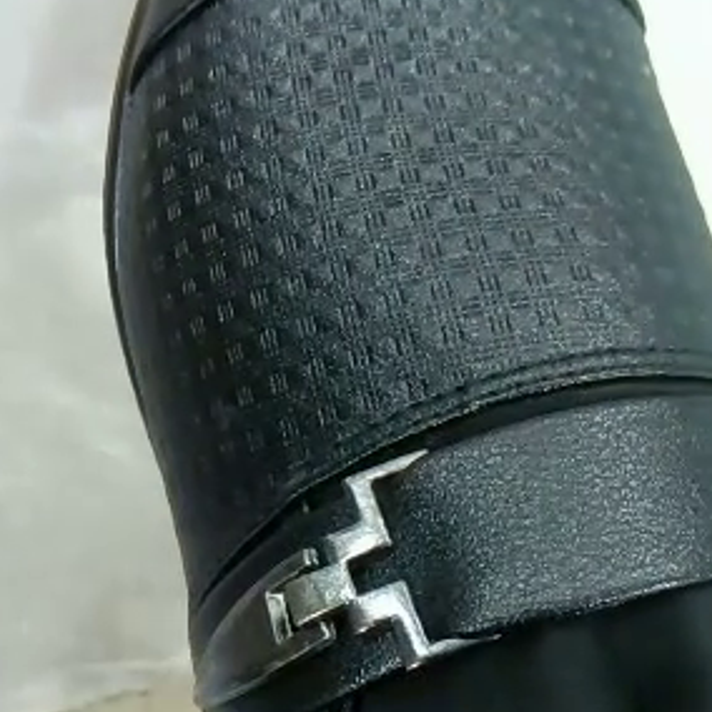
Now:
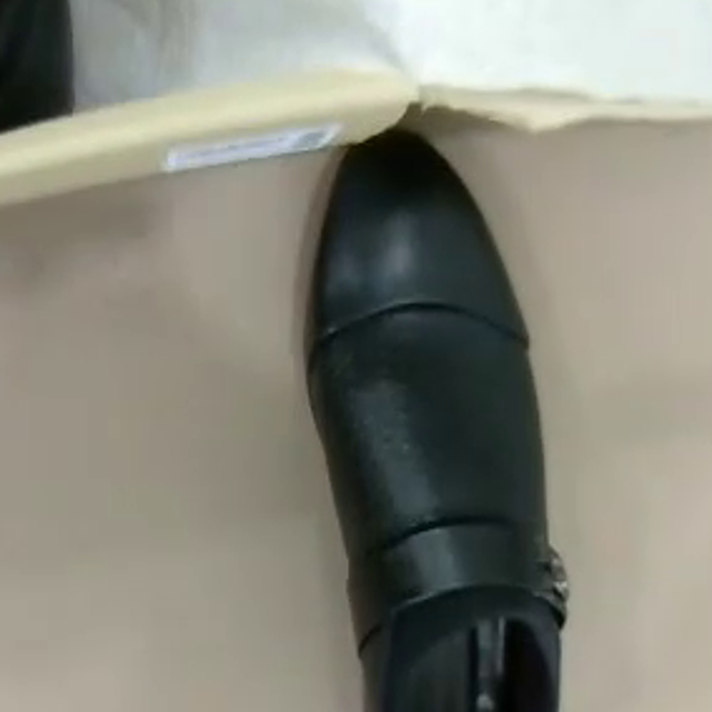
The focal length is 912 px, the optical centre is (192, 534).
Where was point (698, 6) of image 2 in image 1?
out of view
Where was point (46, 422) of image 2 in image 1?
out of view
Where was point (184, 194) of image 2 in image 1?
hidden
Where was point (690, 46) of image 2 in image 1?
out of view
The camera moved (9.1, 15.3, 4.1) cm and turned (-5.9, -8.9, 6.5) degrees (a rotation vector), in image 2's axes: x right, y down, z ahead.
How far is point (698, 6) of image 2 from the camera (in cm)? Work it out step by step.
Match in image 1: out of view, so can't triangulate
Estimated depth ≈ 27.5 cm
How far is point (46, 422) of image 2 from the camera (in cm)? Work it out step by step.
Match in image 1: out of view, so can't triangulate
Estimated depth ≈ 35.5 cm
